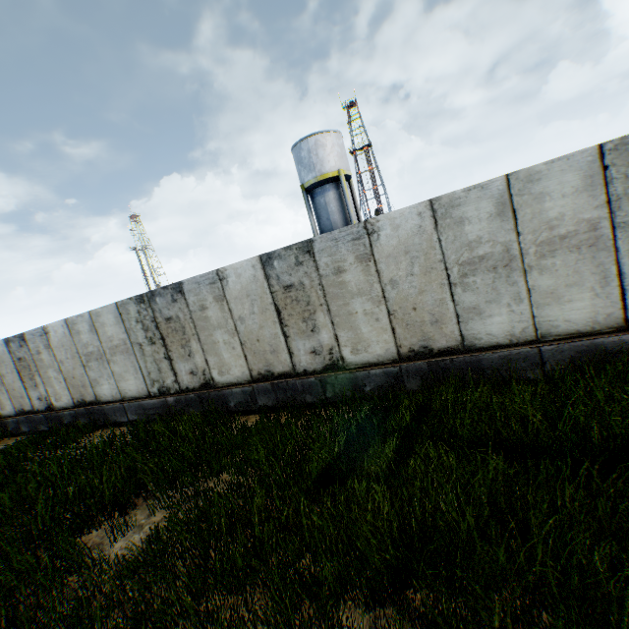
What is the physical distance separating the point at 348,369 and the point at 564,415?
3849 mm

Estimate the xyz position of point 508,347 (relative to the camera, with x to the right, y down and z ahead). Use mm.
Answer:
(3544, 601, 5742)

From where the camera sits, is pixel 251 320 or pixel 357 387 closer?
pixel 357 387

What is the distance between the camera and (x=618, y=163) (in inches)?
184

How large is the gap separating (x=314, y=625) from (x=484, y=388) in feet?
12.8

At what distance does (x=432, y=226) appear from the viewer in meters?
5.73

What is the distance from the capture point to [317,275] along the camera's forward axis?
6.70m

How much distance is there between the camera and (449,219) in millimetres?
5609

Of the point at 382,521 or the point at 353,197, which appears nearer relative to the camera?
the point at 382,521

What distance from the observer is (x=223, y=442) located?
6.42 meters

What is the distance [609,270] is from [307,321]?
5.33 meters

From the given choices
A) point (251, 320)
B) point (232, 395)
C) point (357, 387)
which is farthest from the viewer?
point (232, 395)

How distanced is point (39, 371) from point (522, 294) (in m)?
14.5

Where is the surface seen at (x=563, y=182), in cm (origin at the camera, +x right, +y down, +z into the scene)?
(392, -208, 495)

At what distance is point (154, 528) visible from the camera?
456 centimetres

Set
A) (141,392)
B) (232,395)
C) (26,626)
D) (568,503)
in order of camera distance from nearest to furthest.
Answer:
(568,503)
(26,626)
(232,395)
(141,392)

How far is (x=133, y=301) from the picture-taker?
343 inches

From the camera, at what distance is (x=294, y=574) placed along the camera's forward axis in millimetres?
3076

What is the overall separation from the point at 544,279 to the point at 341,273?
355 centimetres

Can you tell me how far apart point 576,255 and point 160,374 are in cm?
986

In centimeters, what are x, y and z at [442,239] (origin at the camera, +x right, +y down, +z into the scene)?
(233, -137, 572)

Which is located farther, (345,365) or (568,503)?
(345,365)

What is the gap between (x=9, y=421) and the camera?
12.4m
